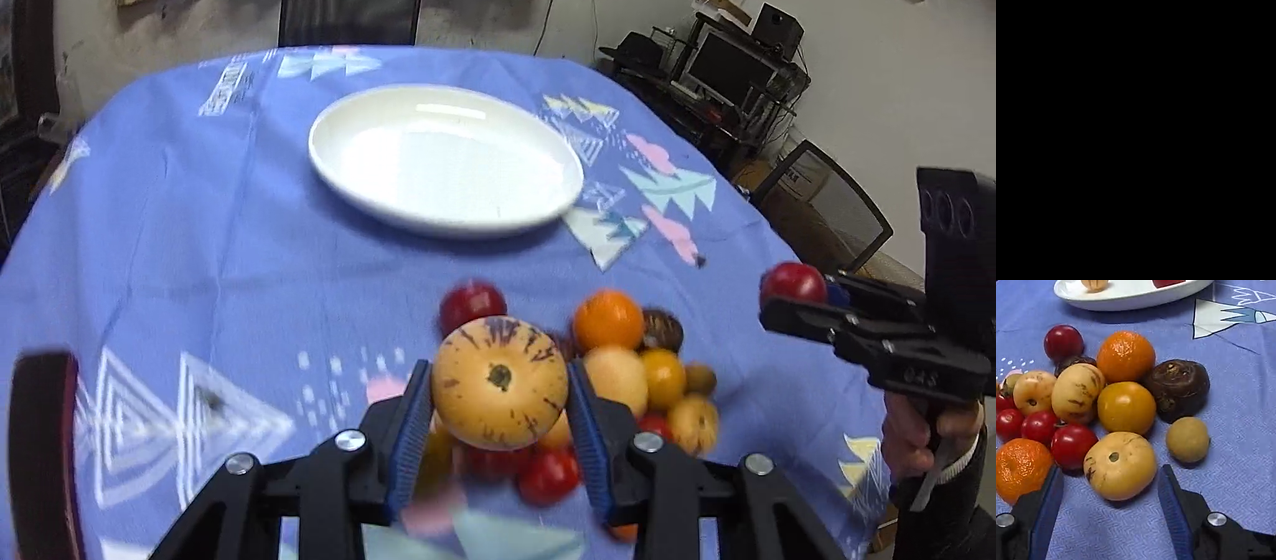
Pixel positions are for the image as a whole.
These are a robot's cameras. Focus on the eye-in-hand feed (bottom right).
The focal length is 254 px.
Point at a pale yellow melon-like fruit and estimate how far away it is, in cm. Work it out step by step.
Position in the image: (1120, 465)
Edges: (1093, 489), (1148, 442)
Span in pixels = √((1148 - 1093)² + (489 - 442)²) = 72 px
Real span ≈ 4.1 cm
Distance from the camera = focal length · real span / span in pixels = 254 · 4.1 / 72 = 14.5 cm
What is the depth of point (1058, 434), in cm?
16.1
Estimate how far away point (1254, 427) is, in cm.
15.0
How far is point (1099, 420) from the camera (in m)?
0.17
